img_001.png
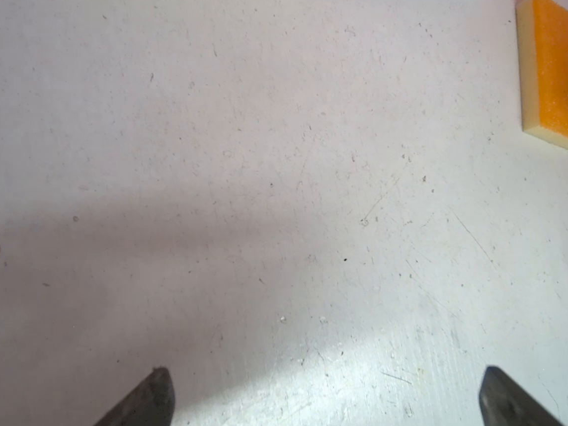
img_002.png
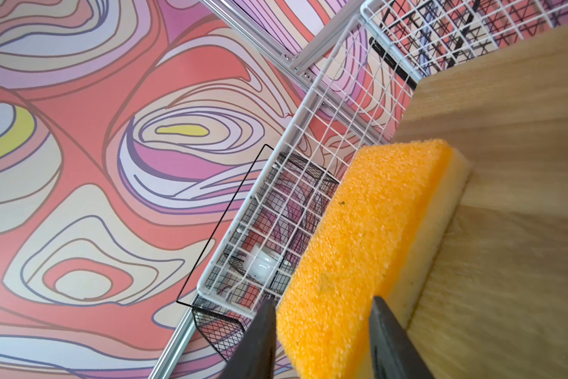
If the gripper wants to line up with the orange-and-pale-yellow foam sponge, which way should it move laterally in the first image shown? right
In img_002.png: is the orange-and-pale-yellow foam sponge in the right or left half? right
